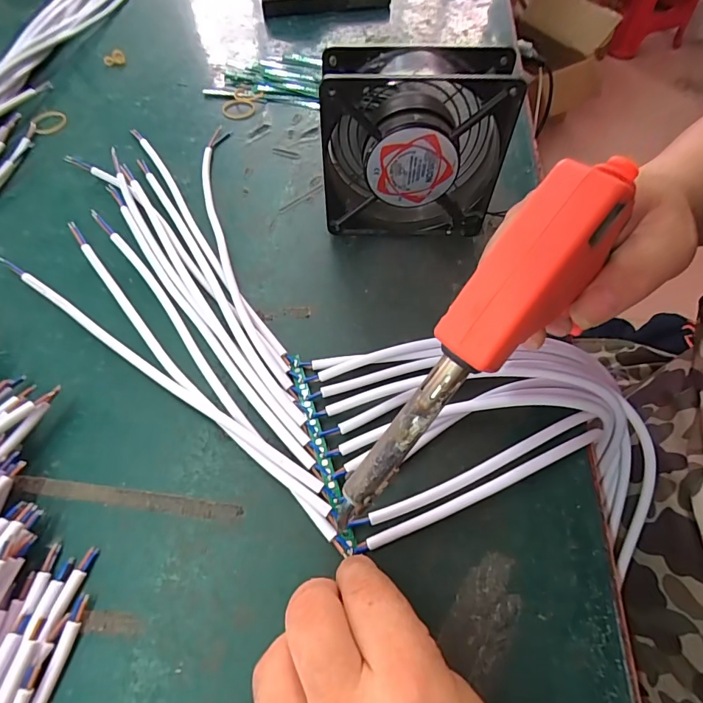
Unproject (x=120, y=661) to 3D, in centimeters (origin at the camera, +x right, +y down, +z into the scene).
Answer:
(-10.9, 14.6, 20.7)

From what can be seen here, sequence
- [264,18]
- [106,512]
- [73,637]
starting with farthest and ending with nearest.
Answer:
[264,18], [106,512], [73,637]

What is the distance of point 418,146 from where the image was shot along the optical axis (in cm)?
28.3

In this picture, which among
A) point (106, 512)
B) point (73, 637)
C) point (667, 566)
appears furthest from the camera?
point (667, 566)

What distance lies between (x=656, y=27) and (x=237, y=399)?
2.533 metres

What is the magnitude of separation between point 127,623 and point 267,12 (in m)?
0.640

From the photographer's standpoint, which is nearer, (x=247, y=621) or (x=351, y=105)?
(x=247, y=621)

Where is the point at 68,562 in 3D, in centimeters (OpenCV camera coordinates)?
(-14.7, 11.0, 22.8)

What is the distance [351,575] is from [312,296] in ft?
0.632

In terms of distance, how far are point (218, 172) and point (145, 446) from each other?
0.251 m

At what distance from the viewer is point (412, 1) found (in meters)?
0.549

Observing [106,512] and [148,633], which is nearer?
[148,633]

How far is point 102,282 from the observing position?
326mm

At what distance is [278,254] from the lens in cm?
34.1

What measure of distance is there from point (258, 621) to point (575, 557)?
16.5 cm

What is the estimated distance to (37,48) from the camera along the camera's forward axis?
0.458 meters

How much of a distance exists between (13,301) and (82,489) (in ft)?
0.534

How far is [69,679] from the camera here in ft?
0.670

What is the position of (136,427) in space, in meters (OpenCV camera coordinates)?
(-0.131, 0.047, 0.268)

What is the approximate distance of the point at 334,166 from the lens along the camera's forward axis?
33.7 centimetres

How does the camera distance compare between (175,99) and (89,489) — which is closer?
(89,489)

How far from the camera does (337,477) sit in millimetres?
244

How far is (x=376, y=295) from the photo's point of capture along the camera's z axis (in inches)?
12.68
